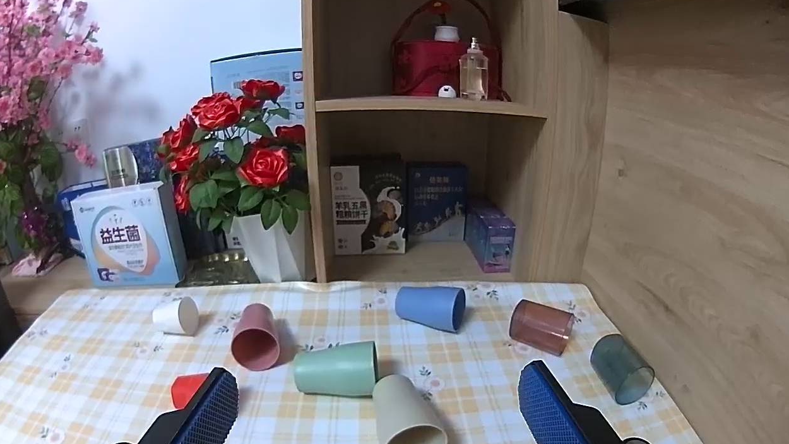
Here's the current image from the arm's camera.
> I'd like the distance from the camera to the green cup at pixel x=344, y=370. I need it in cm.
47.1cm.
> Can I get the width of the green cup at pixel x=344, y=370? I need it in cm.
6.4cm.
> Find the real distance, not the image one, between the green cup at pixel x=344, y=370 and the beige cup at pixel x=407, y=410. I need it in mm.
109mm.
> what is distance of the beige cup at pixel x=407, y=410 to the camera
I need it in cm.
39.3cm.
